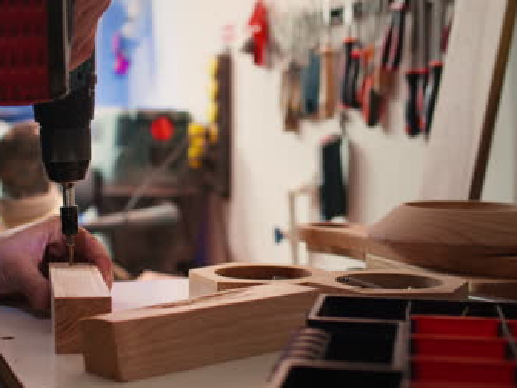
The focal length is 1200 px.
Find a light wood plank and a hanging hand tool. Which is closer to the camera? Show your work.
Light wood plank: pixel (193, 331), depth ≈ 100.8 cm
Hanging hand tool: pixel (371, 91), depth ≈ 222.8 cm
Comparison: 100.8 < 222.8
Closer: light wood plank
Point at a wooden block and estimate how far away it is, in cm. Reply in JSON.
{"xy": [328, 279], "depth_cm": 112.8}
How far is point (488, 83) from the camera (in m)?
1.608
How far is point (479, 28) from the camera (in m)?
1.659
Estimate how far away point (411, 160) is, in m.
2.155
